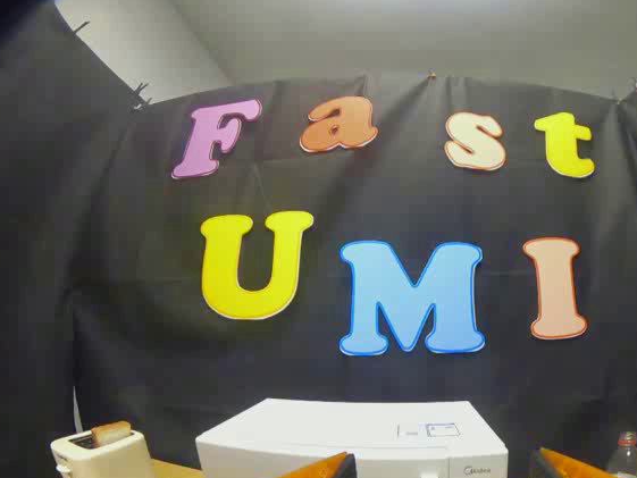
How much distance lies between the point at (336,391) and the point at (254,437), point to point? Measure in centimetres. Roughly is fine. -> About 44 centimetres.
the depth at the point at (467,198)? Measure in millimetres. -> About 895 millimetres.
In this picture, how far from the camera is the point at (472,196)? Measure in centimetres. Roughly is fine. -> About 89 centimetres.
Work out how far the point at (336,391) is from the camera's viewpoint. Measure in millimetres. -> About 801 millimetres.
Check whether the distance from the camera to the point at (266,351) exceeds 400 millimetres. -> Yes.
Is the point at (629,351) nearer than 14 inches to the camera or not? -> No.
